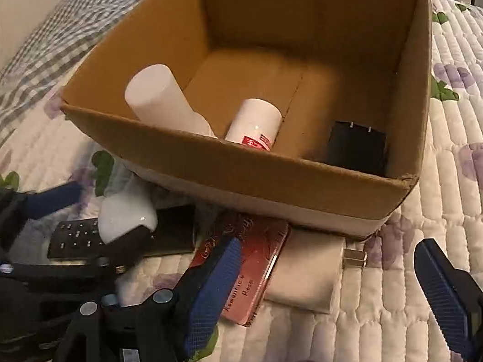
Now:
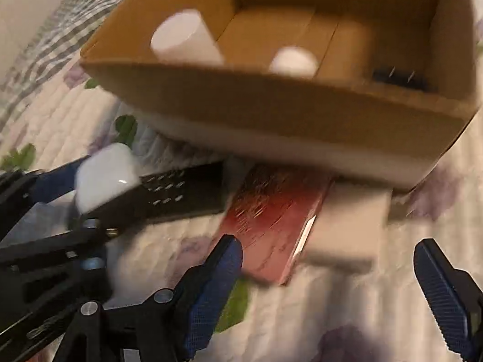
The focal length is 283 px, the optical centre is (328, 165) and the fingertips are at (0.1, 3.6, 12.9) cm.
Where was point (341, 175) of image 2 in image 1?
[300, 225]
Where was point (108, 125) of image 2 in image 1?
[86, 159]
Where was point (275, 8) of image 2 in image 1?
[247, 51]
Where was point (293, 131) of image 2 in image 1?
[254, 190]
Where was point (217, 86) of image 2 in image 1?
[184, 150]
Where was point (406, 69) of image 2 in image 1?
[366, 122]
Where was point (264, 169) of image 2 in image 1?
[230, 216]
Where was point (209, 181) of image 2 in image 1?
[180, 224]
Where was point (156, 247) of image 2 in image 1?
[132, 282]
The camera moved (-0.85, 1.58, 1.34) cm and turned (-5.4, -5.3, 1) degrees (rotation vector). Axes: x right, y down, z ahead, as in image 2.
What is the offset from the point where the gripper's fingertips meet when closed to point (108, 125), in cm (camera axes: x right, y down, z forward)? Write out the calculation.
Match in image 1: (86, 159)
Lens distortion: too large to triangulate
Estimated depth ≈ 21.1 cm
Right of the camera ≈ -21.3 cm
Down from the camera ≈ -3.9 cm
From the fingertips = (right, down, depth) - fingertips = (-21.3, -3.9, 21.1) - (0.1, 3.6, 12.9) = (-21.4, -7.5, 8.2) cm
Between the fingers? no
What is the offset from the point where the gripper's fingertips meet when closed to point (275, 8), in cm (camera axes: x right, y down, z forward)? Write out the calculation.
Match in image 1: (247, 51)
Lens distortion: too large to triangulate
Estimated depth ≈ 26.7 cm
Right of the camera ≈ -5.7 cm
Down from the camera ≈ -16.9 cm
From the fingertips = (right, down, depth) - fingertips = (-5.7, -16.9, 26.7) - (0.1, 3.6, 12.9) = (-5.8, -20.5, 13.8) cm
Between the fingers? no
